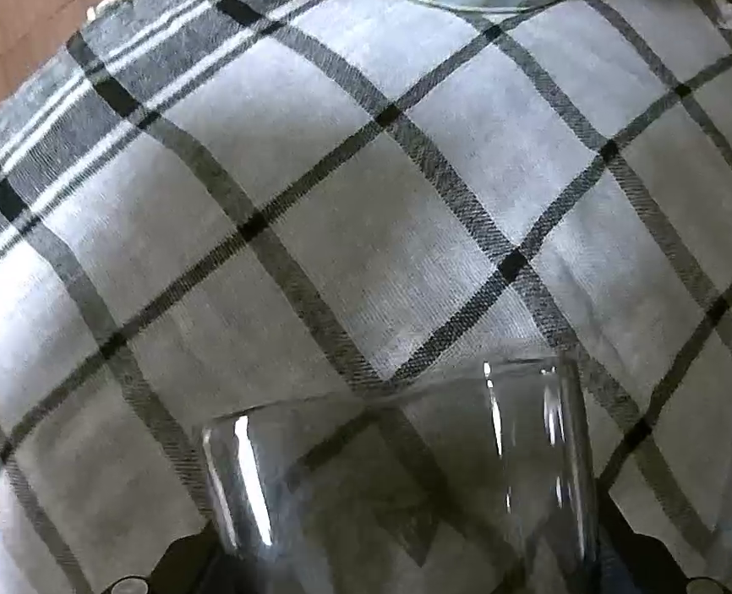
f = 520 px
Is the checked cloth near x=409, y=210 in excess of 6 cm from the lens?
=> Yep.
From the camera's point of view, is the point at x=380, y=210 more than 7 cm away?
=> Yep.
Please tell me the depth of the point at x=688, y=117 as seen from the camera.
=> 15.5 cm.
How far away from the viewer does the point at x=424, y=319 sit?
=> 13.9 cm.
